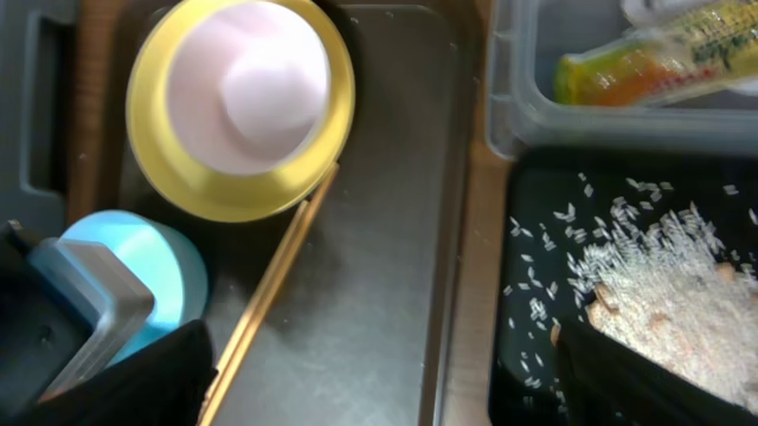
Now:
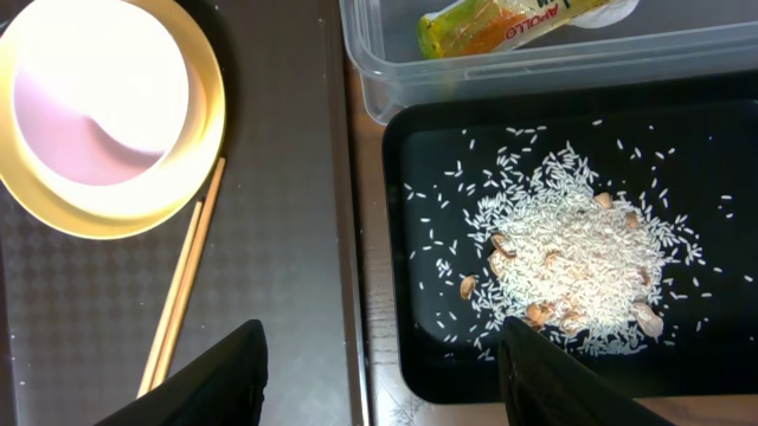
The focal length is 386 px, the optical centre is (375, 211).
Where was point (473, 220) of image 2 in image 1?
[576, 266]
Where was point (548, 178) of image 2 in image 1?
[665, 236]
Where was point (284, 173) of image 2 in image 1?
[392, 187]
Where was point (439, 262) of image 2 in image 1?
[533, 301]
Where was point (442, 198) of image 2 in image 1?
[547, 238]
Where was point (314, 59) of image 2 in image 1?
[440, 83]
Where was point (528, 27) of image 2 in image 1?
[678, 86]
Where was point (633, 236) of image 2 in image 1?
[754, 313]
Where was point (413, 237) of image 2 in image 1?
[511, 272]
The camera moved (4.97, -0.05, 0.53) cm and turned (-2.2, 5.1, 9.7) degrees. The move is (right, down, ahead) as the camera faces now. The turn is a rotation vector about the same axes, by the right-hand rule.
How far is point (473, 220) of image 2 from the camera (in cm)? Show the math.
Match in image 1: (576, 266)
Lens distortion: small
Corrected for the turn = (576, 266) rotated by (2.2, -5.1, -9.7) degrees = (539, 219)
Disparity in x = 539 - 473 = 66 px
Pixels from centre = 539 - 375 = 164 px
Depth = (focal length · move right - pixels from centre · move ahead) / disparity = (386 · 4.97 - 164 · 0.53) / 66 = (1918.42 - 86.92) / 66 = 1831.5 / 66 = 27.8 cm
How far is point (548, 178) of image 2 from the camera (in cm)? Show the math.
Match in image 1: (665, 236)
Lens distortion: small
Corrected for the turn = (665, 236) rotated by (2.2, -5.1, -9.7) degrees = (614, 177)
Disparity in x = 614 - 548 = 66 px
Pixels from centre = 614 - 375 = 239 px
Depth = (focal length · move right - pixels from centre · move ahead) / disparity = (386 · 4.97 - 239 · 0.53) / 66 = (1918.42 - 126.67) / 66 = 1791.75 / 66 = 27.1 cm
